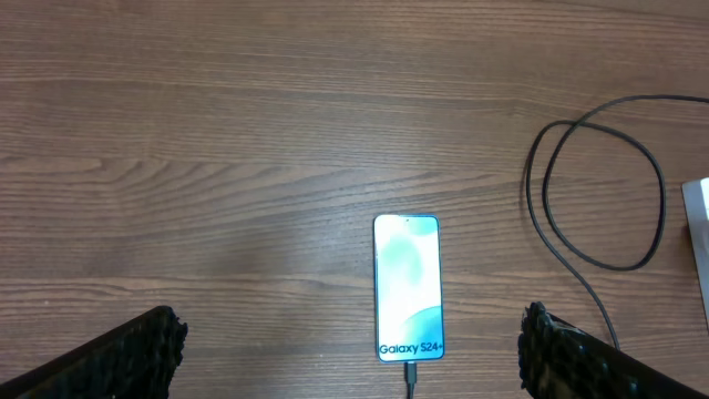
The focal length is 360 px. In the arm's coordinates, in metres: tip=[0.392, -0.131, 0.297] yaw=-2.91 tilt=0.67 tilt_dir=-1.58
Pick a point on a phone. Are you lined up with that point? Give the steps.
Phone: pixel (407, 242)
Where the gripper would land if it went straight down: (302, 283)
Gap right in the image ~ 0.115 m
Gap up in the image ~ 0.046 m
Image right, in the arm's axes = (cos(yaw), sin(yaw)) = (cos(-2.91), sin(-2.91)) = (-0.973, -0.230)
Image up, in the arm's axes = (-sin(yaw), cos(yaw)) = (0.230, -0.973)
Move = gap right * image right + gap up * image up = 0.115 * (-0.973, -0.230) + 0.046 * (0.230, -0.973) = (-0.101, -0.071) m
Goal = tip + move = (0.392, -0.131) + (-0.101, -0.071) = (0.291, -0.202) m
Length of the move = sqrt((-0.101)**2 + (-0.071)**2) = 0.123 m
Lined up (within 0.02 m)? 0.123 >= 0.02, so no
